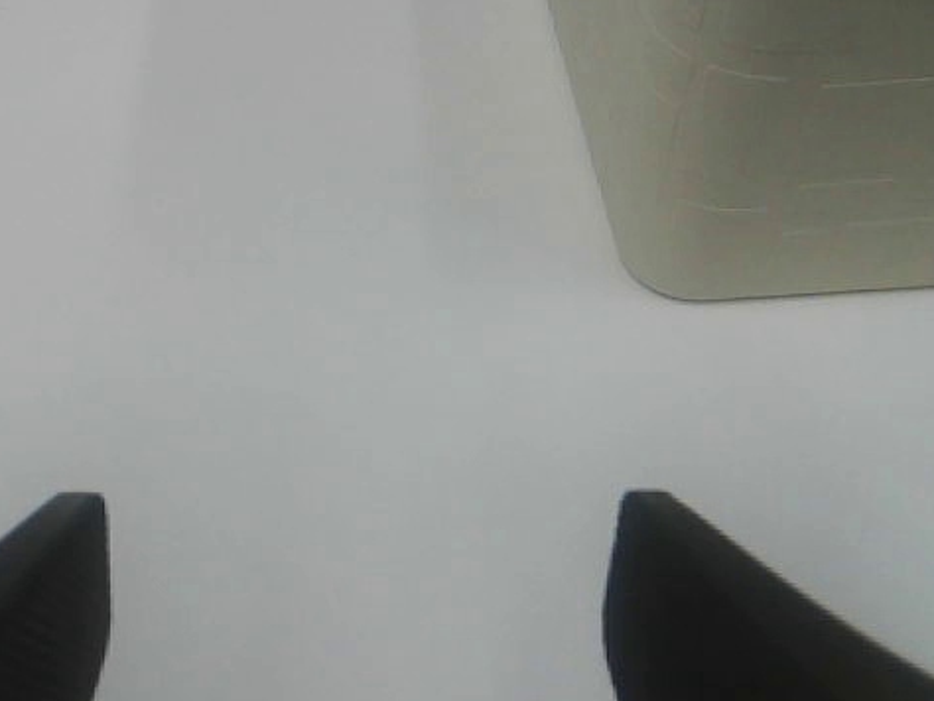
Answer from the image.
TCP delta to the beige bin located at (x=771, y=105) (cm):
right 15.1 / up 1.4 / forward 24.8
